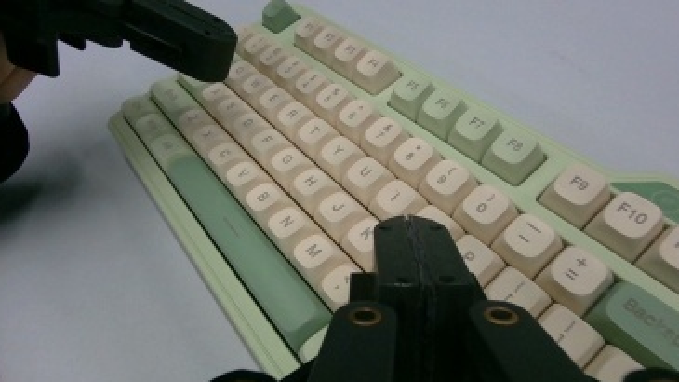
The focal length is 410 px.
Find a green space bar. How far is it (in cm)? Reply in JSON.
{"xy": [285, 297], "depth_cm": 14.5}
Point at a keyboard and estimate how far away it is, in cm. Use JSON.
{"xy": [319, 146], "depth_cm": 18.4}
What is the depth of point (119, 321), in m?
0.182
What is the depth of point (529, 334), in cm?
6.0
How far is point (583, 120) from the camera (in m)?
0.208
